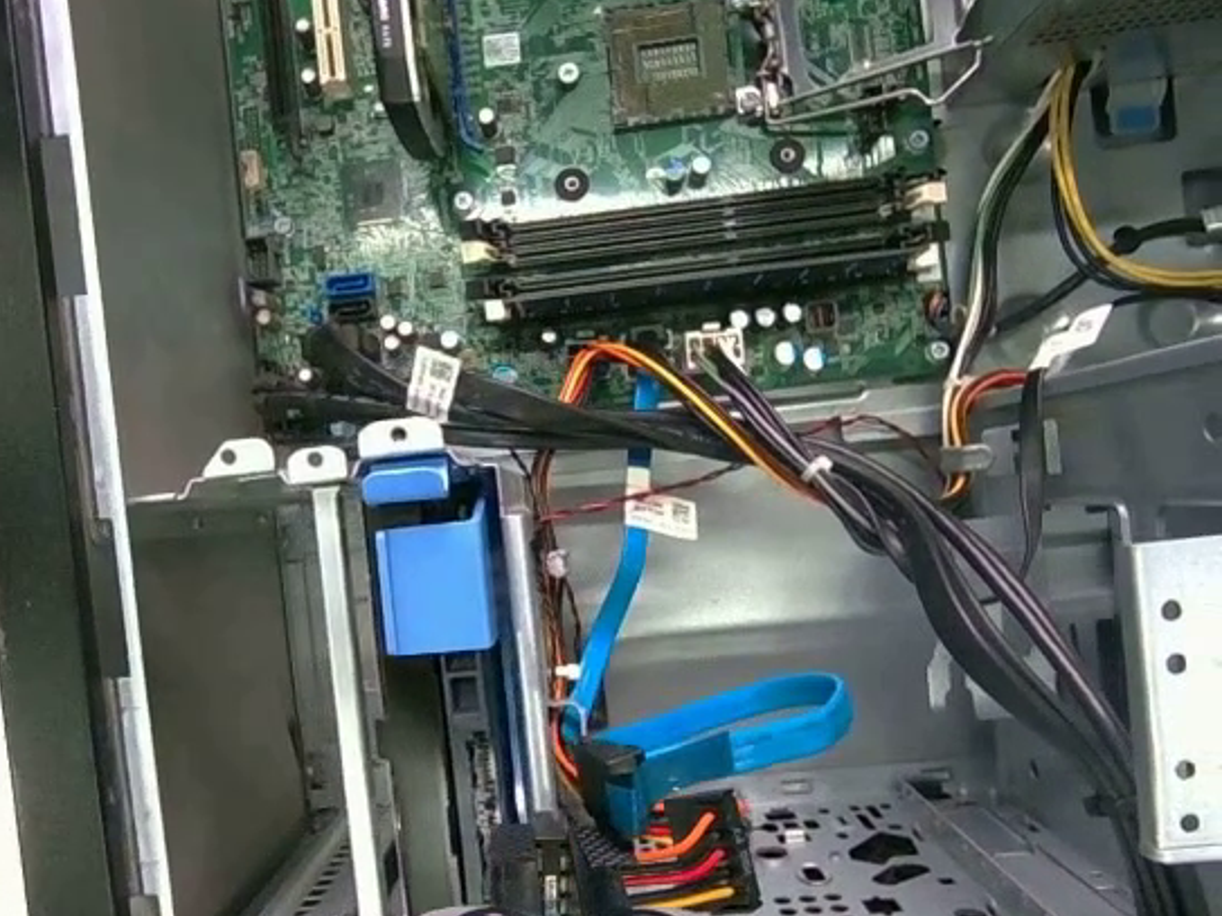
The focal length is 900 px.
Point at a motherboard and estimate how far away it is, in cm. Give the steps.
Pixel: (505, 172)
Edges: (241, 182), (941, 182)
Apparent size = 941 − 241 = 700 px
Actual size ≈ 24.4 cm
Distance from the camera = focal length × actual size ÷ apparent size = 900 × 24.4 ÷ 700 = 31.4 cm
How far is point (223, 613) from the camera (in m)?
0.28
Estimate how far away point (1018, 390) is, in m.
0.27
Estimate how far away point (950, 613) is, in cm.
21.5
